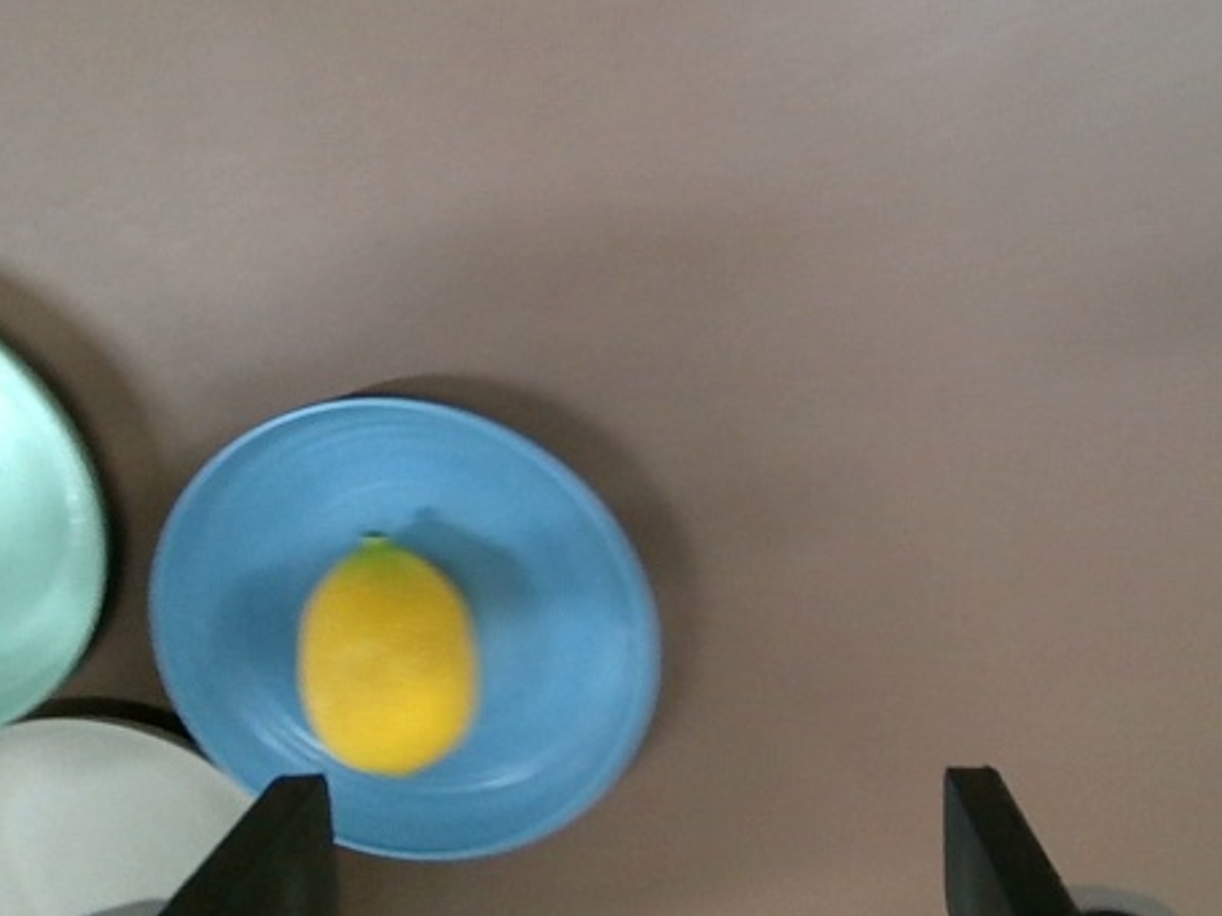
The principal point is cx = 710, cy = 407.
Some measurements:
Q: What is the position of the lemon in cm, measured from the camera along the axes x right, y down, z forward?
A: [-11.4, 8.1, 36.3]
